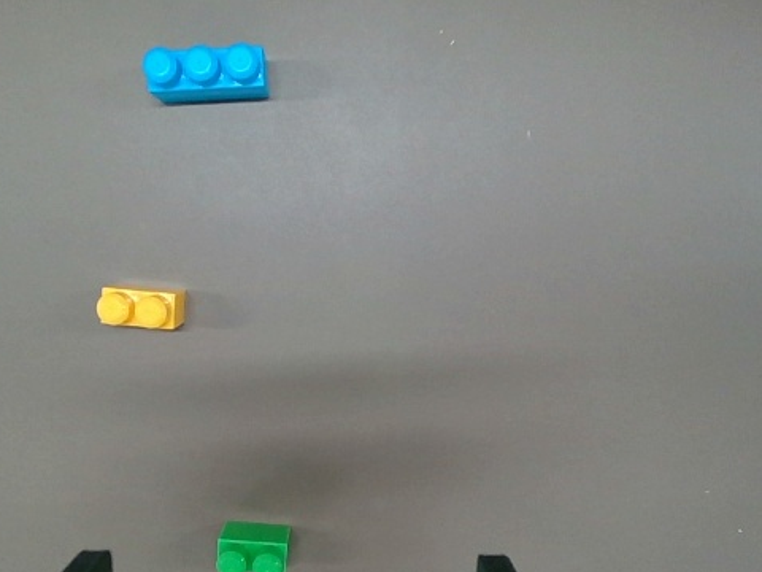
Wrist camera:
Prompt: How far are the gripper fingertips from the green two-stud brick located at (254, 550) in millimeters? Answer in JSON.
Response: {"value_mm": 421}

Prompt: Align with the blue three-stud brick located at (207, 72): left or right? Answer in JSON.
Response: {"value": "left"}

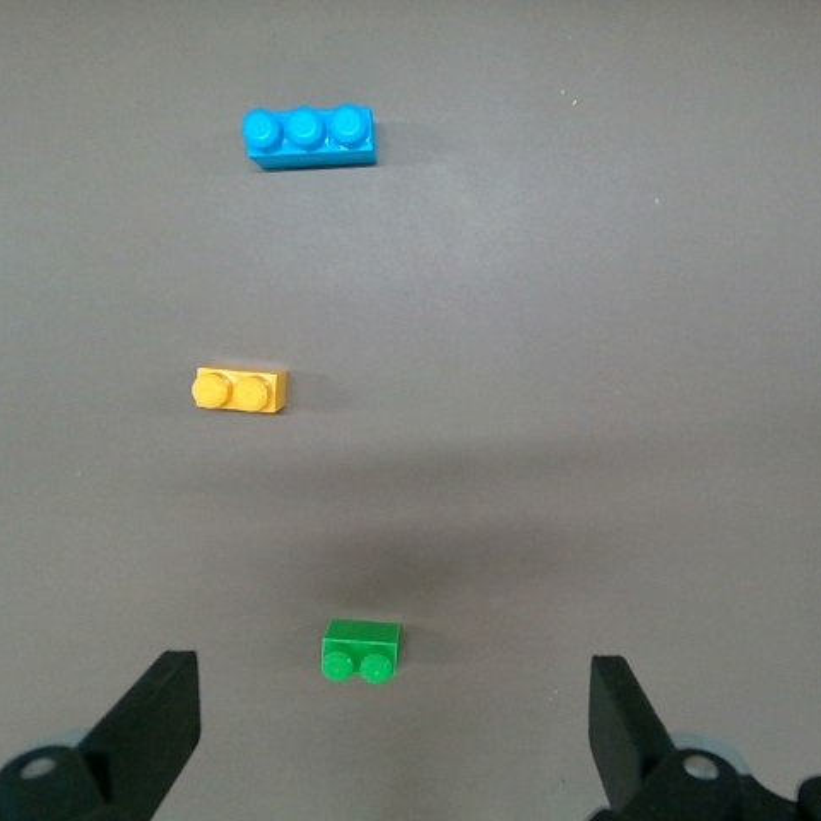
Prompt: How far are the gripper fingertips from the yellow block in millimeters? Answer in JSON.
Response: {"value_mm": 386}

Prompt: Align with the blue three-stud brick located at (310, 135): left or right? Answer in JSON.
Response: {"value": "left"}

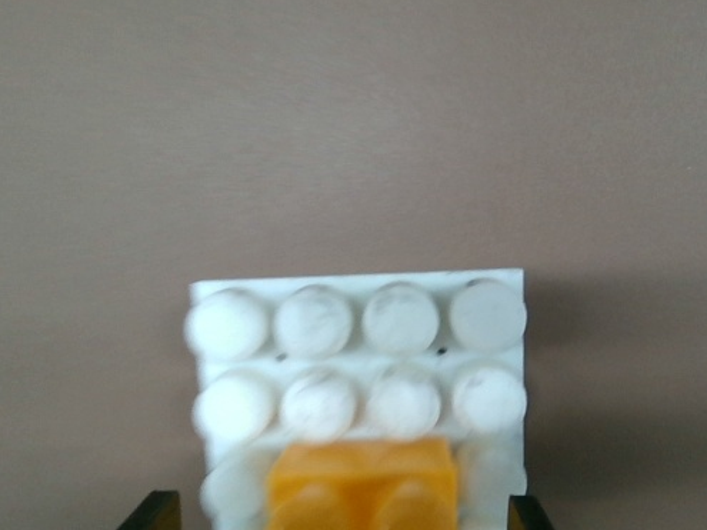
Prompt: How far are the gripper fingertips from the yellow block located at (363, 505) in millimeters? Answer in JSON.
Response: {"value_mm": 25}

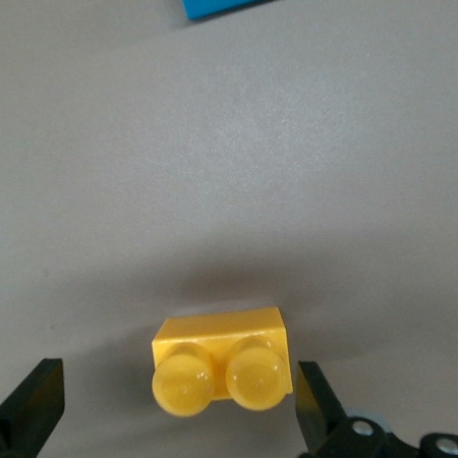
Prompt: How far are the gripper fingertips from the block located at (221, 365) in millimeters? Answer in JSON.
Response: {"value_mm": 21}

